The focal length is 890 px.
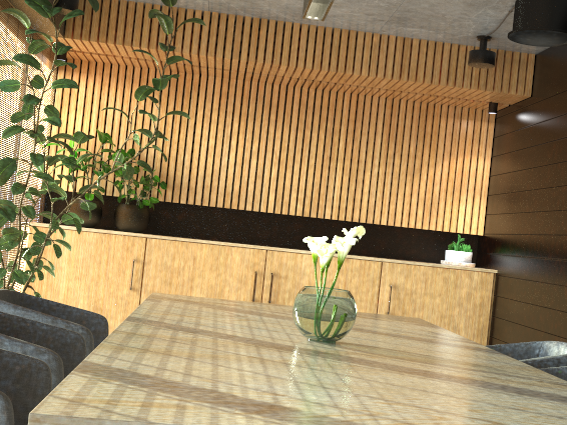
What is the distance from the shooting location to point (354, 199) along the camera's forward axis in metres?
10.1

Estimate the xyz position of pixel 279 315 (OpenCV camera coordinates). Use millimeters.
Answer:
(-20, 599, 5149)

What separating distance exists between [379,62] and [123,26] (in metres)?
2.51

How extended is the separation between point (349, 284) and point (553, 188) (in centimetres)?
237

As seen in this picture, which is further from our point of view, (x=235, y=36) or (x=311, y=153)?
(x=311, y=153)

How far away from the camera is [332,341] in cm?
399

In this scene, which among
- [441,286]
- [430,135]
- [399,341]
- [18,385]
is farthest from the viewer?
[430,135]

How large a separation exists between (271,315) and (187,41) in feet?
14.2

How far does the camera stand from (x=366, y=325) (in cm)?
506

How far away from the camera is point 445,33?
27.9ft

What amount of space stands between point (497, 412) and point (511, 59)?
6935 millimetres

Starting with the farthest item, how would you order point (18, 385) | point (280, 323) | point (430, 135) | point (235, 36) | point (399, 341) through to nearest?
point (430, 135)
point (235, 36)
point (280, 323)
point (399, 341)
point (18, 385)

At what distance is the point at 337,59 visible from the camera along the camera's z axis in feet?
28.8

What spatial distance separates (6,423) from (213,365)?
0.68 metres

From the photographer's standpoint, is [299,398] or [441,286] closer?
[299,398]

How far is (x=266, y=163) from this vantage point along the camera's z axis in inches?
388

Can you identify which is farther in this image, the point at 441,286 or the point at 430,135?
the point at 430,135

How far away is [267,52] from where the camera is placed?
8.73 m

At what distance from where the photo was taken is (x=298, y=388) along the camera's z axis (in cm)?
269

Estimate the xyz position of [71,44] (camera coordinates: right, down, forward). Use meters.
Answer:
(-2.08, -1.66, 8.88)

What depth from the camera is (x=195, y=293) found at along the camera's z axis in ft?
30.1

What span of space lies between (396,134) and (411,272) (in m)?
1.74

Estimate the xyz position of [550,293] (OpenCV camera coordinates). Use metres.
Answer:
(2.39, 0.73, 7.85)
